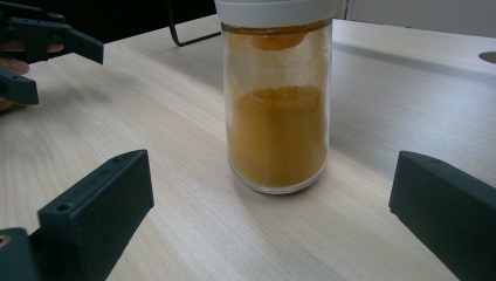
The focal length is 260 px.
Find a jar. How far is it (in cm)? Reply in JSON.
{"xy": [276, 47], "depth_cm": 14.4}
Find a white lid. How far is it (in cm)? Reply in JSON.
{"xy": [241, 13], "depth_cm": 13.8}
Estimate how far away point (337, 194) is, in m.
0.190
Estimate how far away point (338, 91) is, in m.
0.314
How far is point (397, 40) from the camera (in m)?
0.440
